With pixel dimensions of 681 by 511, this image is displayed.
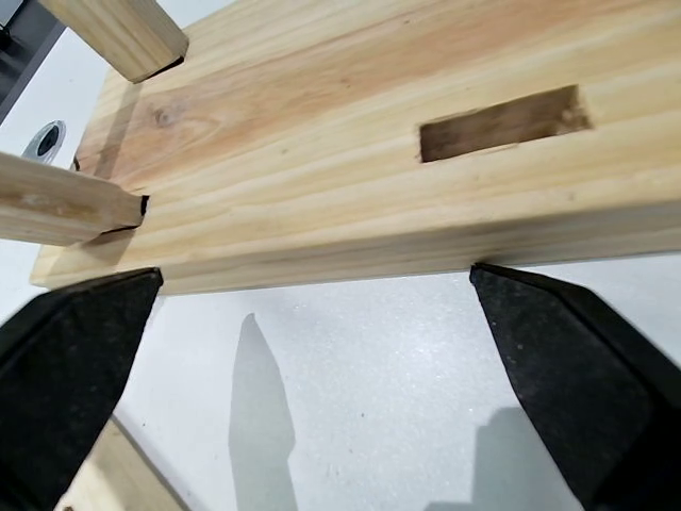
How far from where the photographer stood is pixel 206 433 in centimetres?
11.7

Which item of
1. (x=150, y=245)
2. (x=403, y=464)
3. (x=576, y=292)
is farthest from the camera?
(x=150, y=245)

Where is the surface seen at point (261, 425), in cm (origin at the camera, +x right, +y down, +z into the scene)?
(-2.7, 5.3, 11.0)

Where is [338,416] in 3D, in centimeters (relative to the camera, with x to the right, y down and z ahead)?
(-0.1, 4.6, 10.1)

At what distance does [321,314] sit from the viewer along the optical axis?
0.376 ft

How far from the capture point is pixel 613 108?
74 millimetres

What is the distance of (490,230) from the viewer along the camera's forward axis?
0.079m

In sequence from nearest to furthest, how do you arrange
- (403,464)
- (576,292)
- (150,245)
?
(576,292)
(403,464)
(150,245)

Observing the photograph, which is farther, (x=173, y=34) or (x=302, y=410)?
(x=173, y=34)

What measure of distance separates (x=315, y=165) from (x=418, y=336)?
6.4cm

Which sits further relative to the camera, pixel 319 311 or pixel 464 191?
pixel 319 311

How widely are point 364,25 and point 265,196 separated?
0.075 meters

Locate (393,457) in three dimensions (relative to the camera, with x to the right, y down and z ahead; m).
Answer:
(0.015, 0.053, 0.092)

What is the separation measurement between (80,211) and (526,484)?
161 millimetres

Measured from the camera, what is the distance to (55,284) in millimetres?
128

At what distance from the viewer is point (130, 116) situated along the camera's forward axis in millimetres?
169

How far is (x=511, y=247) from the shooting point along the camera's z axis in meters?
0.086

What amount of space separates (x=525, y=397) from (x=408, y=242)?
0.152 ft

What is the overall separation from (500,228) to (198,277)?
0.107m

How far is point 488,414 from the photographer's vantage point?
0.088 m

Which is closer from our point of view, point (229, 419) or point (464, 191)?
point (464, 191)

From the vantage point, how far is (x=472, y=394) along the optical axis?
0.295ft
